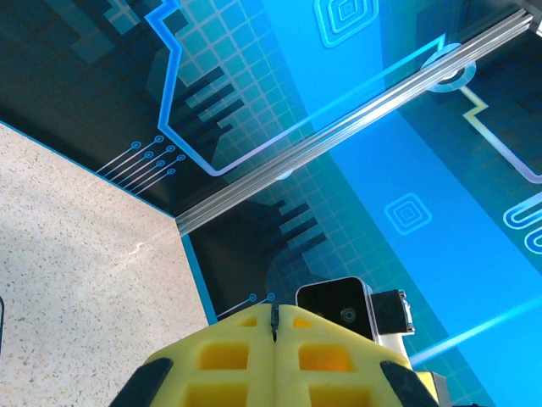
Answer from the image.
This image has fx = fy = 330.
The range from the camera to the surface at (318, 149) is 808 mm.
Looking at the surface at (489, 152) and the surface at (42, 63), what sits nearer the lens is the surface at (42, 63).
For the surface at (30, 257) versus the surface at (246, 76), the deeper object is the surface at (246, 76).
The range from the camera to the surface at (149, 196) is 747 mm.
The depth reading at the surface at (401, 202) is 707 mm.
